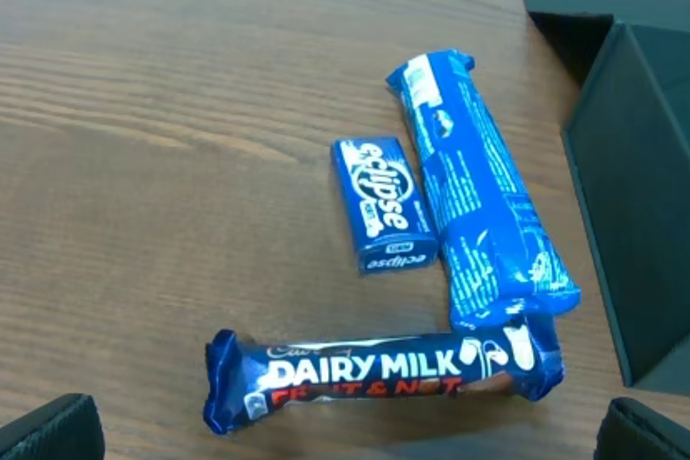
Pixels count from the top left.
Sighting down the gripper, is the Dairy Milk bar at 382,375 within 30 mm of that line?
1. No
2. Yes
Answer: 1
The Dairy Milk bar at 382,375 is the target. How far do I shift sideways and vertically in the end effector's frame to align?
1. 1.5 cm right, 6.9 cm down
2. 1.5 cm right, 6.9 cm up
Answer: 1
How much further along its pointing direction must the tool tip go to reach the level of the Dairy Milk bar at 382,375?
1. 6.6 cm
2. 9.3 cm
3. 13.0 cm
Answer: 2
